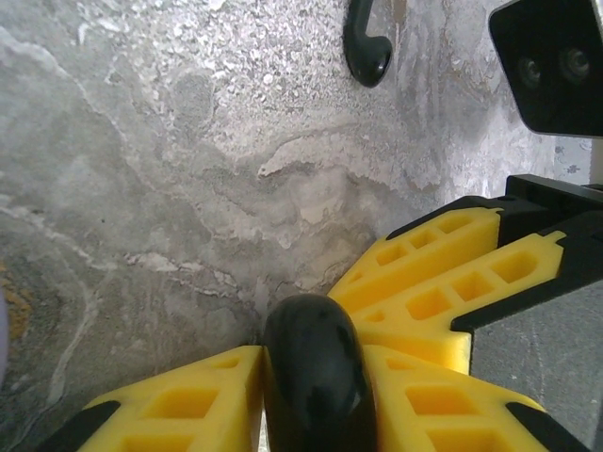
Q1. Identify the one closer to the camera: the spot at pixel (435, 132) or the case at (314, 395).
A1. case at (314, 395)

